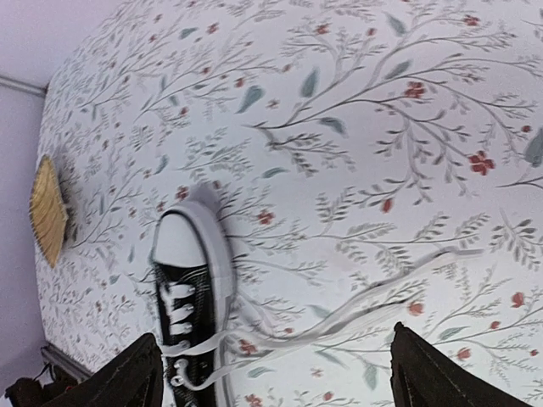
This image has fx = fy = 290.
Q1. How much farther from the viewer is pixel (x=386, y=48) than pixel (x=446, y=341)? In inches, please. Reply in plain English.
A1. That's about 1.4in.

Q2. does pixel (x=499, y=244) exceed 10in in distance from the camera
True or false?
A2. False.

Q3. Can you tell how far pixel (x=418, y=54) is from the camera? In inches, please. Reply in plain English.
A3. Approximately 7.6in.

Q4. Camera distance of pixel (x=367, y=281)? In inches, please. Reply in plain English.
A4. 8.0in.

